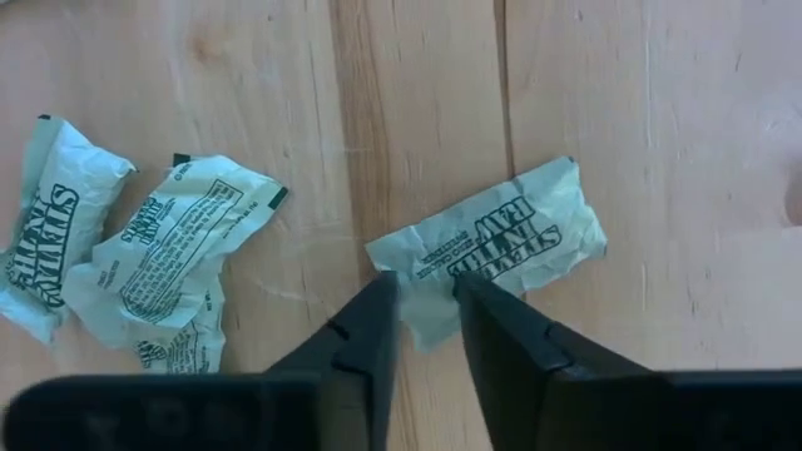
Based on this wrist cam shot, is the pale green packet at pixel column 73, row 173 left of where the TCP is now? Reply YES or NO. Answer: YES.
